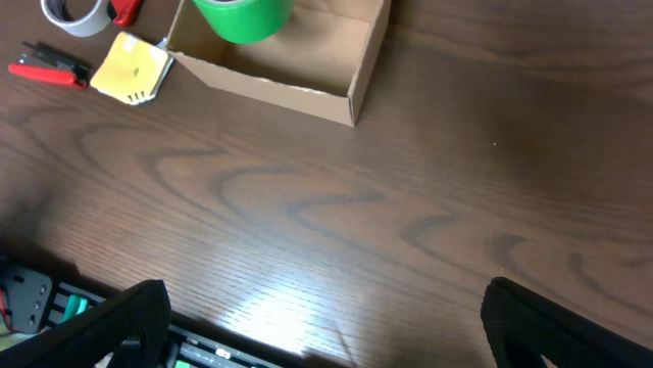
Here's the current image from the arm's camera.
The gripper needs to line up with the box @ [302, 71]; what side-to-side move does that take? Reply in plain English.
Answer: Probably 2.8 cm to the left.
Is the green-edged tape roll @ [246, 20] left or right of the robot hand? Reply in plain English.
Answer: Going by the photo, left.
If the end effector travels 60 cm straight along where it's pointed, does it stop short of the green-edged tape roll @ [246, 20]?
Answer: no
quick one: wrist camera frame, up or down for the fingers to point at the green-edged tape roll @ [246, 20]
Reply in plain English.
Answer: Move up in the image.
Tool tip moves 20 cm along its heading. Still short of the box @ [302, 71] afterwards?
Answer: yes
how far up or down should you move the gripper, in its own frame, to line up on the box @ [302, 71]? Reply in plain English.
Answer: 2.7 cm up in the wrist view.
